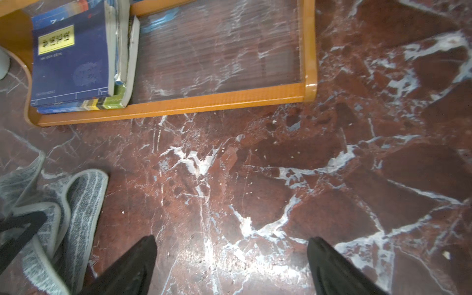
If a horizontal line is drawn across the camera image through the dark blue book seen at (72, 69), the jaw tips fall below it.
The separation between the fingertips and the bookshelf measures 18.5 centimetres.
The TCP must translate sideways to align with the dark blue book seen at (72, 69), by 26.3 centimetres left.
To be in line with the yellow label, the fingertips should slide 29.7 centimetres left.
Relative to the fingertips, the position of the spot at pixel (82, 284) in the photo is lower.
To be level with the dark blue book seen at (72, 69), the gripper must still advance 23.3 centimetres.
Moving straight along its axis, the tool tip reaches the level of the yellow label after 26.7 centimetres.
